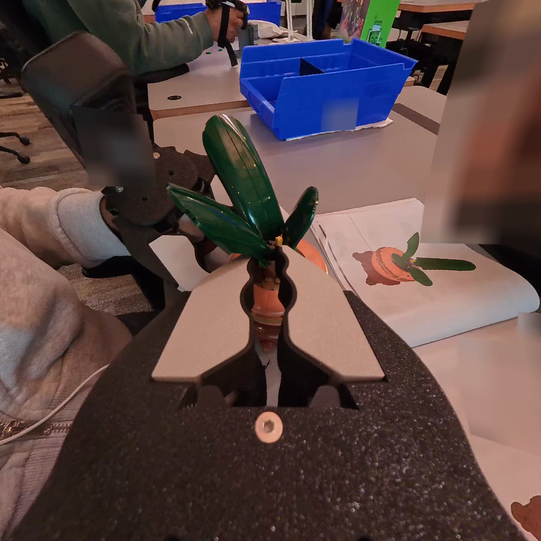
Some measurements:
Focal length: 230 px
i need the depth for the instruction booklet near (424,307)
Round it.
23 centimeters

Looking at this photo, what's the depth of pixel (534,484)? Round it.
15 centimeters

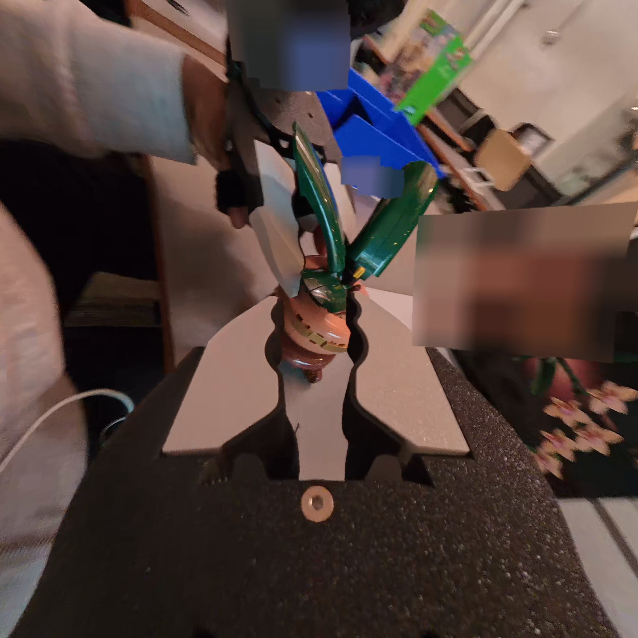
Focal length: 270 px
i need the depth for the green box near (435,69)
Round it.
72 centimeters

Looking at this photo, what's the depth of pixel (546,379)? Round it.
32 centimeters

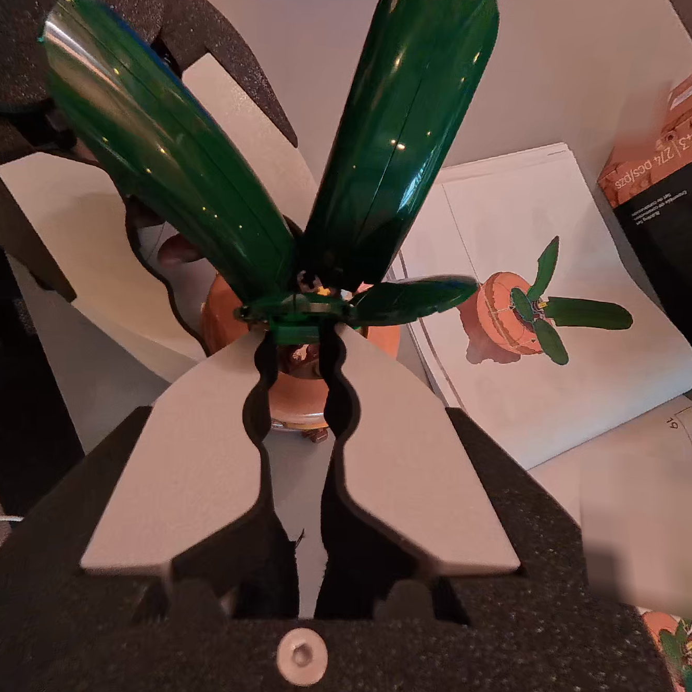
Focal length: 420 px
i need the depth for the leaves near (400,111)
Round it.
11 centimeters

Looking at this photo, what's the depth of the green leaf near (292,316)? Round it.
11 centimeters

